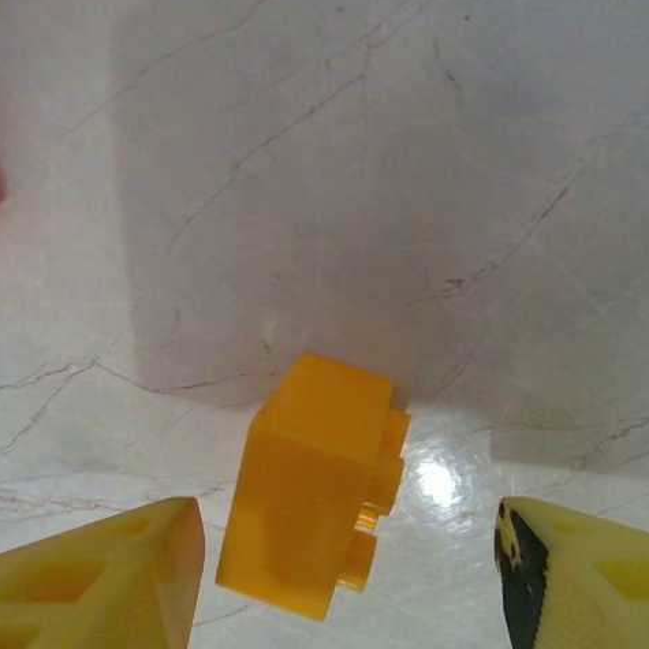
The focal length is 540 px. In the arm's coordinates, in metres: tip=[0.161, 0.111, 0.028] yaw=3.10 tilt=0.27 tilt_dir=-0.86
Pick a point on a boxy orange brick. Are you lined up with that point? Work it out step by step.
Boxy orange brick: at (305, 506)
Going straight down, the gripper lands at: (347, 525)
Error right in the picture ≈ -0.004 m
Error up in the picture ≈ 0.011 m
Picture right, in the arm's axes = (cos(yaw), sin(yaw)) = (cos(3.10), sin(3.10)) = (-0.999, 0.042)
Picture up, in the arm's axes = (-sin(yaw), cos(yaw)) = (-0.042, -0.999)
Move = error right × picture right + error up × picture up = -0.004 × (-0.999, 0.042) + 0.011 × (-0.042, -0.999) = (0.004, -0.011) m
Goal = tip + move = (0.161, 0.111) + (0.004, -0.011) = (0.165, 0.100) m
Distance to move = √(0.004² + (-0.011)²) = 0.012 m
Lined up (within 0.02 m)? 0.012 < 0.02, so yes
